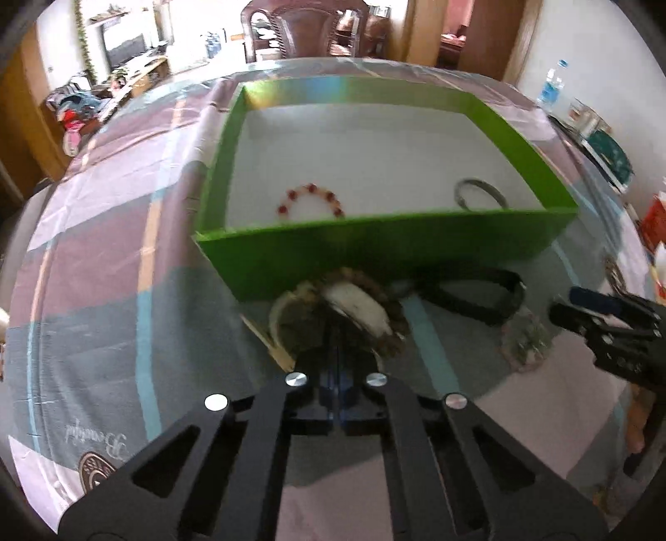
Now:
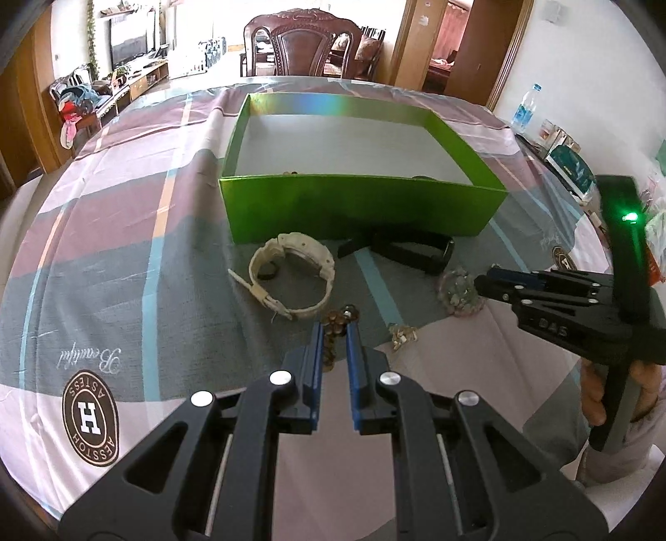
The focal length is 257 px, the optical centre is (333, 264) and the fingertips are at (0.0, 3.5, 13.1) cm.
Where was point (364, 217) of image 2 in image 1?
[410, 256]
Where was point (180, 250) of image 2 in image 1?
[171, 317]
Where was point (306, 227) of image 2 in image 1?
[332, 272]
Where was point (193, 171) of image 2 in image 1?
[180, 195]
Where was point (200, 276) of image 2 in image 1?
[199, 358]
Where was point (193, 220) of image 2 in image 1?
[182, 272]
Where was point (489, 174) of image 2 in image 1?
[556, 183]
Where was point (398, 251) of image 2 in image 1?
[458, 303]
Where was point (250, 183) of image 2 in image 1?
[240, 241]
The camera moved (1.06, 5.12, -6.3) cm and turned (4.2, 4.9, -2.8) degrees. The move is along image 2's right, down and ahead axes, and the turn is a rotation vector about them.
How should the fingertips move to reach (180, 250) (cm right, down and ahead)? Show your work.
Same point in image 1: (171, 317)
Lens distortion: too large to triangulate
Estimated depth ≈ 18.7 cm
Right of the camera ≈ -12.7 cm
Down from the camera ≈ -1.1 cm
Offset = (right, down, depth) − fingertips = (-12.7, -1.1, 18.7) − (0.0, 3.5, 13.1) = (-12.7, -4.6, 5.6) cm
Is that point where the fingertips would close? no
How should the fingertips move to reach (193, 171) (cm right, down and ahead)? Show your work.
Same point in image 1: (180, 195)
Lens distortion: too large to triangulate
Estimated depth ≈ 24.5 cm
Right of the camera ≈ -15.8 cm
Down from the camera ≈ -10.5 cm
Offset = (right, down, depth) − fingertips = (-15.8, -10.5, 24.5) − (0.0, 3.5, 13.1) = (-15.8, -14.0, 11.4) cm
Is that point where the fingertips would close? no
